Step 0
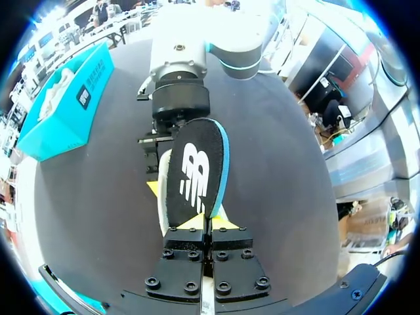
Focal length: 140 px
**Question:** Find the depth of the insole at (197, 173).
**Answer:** About 11.5 centimeters

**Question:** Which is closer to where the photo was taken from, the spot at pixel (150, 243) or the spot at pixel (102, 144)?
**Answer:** The spot at pixel (150, 243)

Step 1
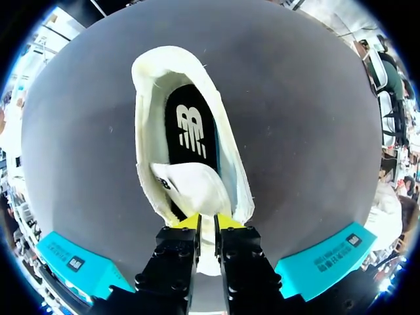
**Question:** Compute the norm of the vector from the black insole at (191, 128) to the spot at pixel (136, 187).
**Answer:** About 13.1 centimeters

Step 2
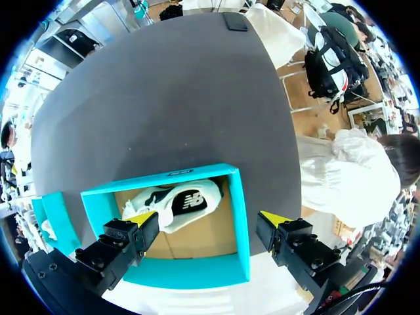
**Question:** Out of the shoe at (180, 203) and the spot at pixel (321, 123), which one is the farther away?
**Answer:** The spot at pixel (321, 123)

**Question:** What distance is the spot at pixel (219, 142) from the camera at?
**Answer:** About 36.3 centimeters

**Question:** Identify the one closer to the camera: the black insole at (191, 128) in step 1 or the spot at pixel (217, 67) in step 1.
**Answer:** The black insole at (191, 128) in step 1

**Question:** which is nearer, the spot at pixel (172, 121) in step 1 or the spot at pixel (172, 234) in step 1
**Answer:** The spot at pixel (172, 234) in step 1

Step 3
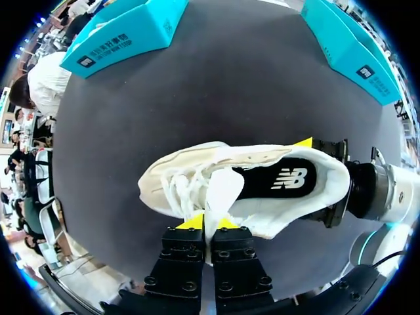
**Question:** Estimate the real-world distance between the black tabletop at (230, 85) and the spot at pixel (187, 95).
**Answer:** About 8.1 centimeters

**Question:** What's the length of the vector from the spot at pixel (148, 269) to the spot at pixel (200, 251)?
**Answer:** About 32.5 centimeters

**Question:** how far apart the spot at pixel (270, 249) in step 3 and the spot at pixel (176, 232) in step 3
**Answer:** About 23.5 centimeters

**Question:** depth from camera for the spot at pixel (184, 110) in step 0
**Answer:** About 13.3 centimeters

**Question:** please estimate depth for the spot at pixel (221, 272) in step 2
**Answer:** About 29.1 centimeters

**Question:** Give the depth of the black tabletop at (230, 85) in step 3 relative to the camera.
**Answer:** About 22.2 centimeters

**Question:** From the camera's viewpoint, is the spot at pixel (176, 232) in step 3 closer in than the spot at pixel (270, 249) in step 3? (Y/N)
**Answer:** Y

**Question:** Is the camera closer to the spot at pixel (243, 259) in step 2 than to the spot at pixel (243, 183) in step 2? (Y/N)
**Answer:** Y

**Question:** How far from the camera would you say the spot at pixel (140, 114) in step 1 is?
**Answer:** About 9.9 centimeters

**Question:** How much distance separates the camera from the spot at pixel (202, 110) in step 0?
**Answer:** About 14.2 centimeters

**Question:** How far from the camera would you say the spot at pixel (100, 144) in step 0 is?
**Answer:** About 25.3 centimeters

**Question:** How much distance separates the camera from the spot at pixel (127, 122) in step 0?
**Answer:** About 28.1 centimeters

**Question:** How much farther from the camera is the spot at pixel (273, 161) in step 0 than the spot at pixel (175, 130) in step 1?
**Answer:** 13.9 centimeters

